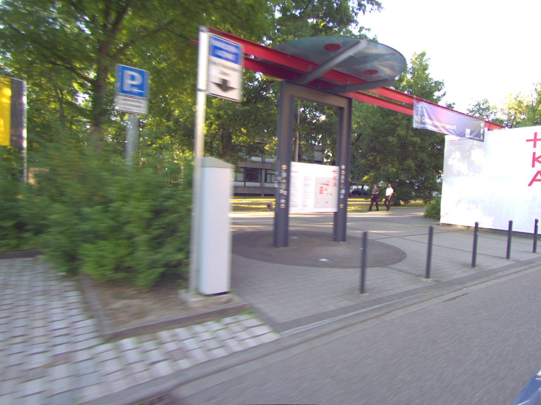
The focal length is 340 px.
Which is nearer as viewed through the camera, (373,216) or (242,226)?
(242,226)

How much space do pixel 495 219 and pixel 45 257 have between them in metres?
14.4

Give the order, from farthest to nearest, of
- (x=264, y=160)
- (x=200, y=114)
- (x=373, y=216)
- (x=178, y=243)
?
(x=264, y=160)
(x=373, y=216)
(x=178, y=243)
(x=200, y=114)

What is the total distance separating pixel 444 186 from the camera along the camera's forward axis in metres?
14.5

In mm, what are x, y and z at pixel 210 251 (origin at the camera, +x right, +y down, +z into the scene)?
(-1243, 991, 7101)

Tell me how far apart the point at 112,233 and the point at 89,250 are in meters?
0.34

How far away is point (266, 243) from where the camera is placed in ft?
26.9

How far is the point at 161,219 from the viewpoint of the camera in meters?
4.66

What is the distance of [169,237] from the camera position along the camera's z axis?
5.30 metres

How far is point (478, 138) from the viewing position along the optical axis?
13.4 m

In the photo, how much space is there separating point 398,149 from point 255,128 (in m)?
15.6

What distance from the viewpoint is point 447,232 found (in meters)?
11.5

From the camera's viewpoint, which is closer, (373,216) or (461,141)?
(461,141)

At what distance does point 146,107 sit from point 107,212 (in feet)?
5.47

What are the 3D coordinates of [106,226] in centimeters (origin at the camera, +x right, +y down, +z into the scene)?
(-209, 29, 436)

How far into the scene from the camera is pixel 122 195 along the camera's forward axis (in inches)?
177

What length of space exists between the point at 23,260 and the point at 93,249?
89.2 inches

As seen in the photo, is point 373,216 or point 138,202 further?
point 373,216

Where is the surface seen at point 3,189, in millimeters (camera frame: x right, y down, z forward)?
(-4929, -243, 6404)

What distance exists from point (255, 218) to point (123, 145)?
28.3 meters

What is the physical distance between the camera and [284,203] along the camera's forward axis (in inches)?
321

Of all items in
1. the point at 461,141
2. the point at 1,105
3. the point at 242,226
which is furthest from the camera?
the point at 1,105

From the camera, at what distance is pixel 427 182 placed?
2724 centimetres
